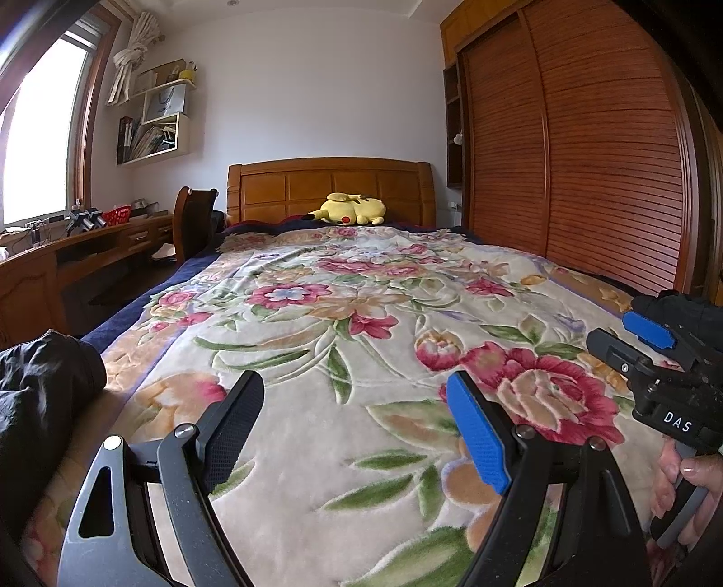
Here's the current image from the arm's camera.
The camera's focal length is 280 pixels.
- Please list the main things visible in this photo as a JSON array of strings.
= ["bed", "floral blanket", "headboard", "plush toy", "wardrobe", "desk", "chair", "wall shelf", "window", "curtain", "red basket", "black fabric item", "gripper", "hand"]
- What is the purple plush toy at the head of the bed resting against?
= The plush toy is yellow, not purple; it is by the headboard.
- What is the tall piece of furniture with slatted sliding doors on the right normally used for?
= Storing clothes and other belongings.
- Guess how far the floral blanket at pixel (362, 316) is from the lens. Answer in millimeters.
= 535
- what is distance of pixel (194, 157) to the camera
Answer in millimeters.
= 1500
